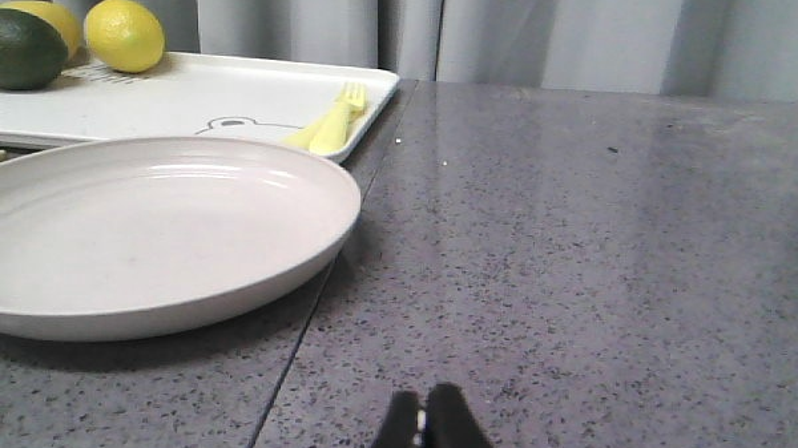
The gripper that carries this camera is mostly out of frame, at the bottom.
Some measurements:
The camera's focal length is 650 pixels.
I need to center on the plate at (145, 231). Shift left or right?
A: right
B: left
B
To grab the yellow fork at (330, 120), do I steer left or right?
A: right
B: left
B
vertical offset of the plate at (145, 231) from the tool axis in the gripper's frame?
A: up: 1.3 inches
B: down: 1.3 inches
B
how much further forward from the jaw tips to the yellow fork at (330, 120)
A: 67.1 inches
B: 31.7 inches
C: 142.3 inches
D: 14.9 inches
D
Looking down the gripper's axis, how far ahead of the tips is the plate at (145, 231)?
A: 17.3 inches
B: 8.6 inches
B
